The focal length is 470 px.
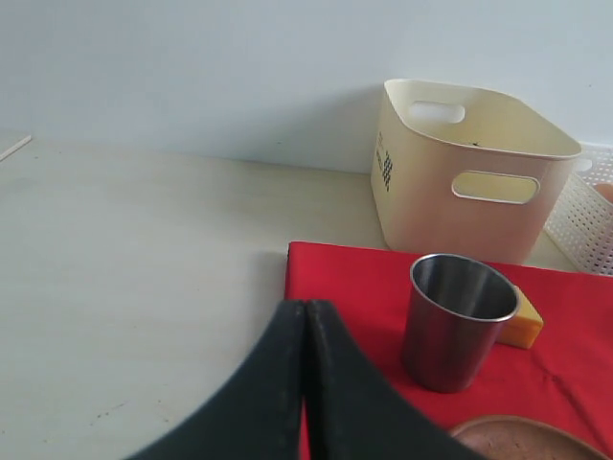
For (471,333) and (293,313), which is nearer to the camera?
(293,313)

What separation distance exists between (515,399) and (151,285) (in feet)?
1.04

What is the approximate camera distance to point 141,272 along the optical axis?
45.4cm

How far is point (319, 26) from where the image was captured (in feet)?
1.97

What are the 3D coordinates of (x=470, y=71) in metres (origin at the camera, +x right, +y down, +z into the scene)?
(0.218, -0.180, 0.623)

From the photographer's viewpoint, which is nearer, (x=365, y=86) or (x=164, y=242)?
(x=164, y=242)

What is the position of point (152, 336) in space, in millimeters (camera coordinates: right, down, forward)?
(-123, 104, 385)

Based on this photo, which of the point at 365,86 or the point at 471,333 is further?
the point at 365,86

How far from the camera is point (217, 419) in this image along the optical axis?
6.7 cm

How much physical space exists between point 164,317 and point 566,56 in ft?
1.89

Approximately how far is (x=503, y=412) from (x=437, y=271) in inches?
4.19

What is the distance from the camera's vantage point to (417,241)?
0.50 m

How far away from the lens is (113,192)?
0.58 m

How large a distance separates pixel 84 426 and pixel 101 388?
0.100 feet

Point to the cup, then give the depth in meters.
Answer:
[455,322], 0.312 meters

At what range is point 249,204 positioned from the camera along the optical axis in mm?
590

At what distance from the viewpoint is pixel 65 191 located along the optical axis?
1.873 ft

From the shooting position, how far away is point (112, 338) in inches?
14.94
